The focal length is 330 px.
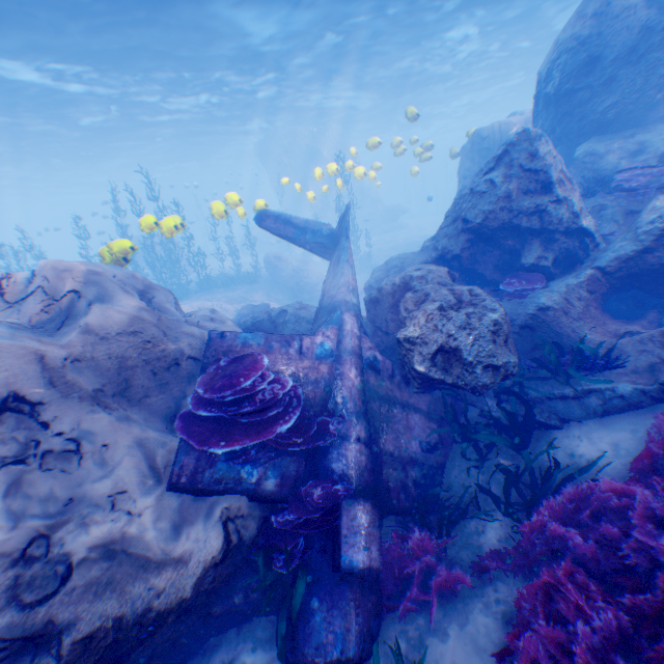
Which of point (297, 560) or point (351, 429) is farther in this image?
point (351, 429)

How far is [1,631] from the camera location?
9.70 ft

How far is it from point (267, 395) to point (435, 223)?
41.3 m

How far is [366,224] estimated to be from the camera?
3925cm

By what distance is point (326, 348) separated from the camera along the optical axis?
6.25 meters

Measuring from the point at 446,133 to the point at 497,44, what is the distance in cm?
4110

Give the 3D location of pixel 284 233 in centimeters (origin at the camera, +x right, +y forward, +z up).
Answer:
(-135, 947, 280)

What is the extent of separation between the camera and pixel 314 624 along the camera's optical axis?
397 cm

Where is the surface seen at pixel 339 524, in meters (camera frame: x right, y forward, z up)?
(0.10, 4.32, -2.50)

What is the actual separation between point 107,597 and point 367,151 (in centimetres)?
7405

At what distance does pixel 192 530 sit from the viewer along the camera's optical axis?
415cm

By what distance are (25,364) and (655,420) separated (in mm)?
8429

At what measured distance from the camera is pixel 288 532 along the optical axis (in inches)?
179

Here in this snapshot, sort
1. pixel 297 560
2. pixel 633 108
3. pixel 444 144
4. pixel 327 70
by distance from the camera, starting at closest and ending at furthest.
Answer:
pixel 297 560 < pixel 633 108 < pixel 327 70 < pixel 444 144

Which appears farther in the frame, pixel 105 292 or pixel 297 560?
pixel 105 292

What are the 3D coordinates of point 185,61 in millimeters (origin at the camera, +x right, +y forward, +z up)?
(-7952, 17984, 14640)

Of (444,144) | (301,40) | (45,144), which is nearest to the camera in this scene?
(301,40)

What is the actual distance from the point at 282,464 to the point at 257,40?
69.6ft

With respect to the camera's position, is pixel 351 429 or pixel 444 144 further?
pixel 444 144

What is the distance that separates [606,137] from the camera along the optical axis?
32.2ft

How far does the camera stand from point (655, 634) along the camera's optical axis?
9.25 ft

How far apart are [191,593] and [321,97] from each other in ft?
108

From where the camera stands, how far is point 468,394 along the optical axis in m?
6.81
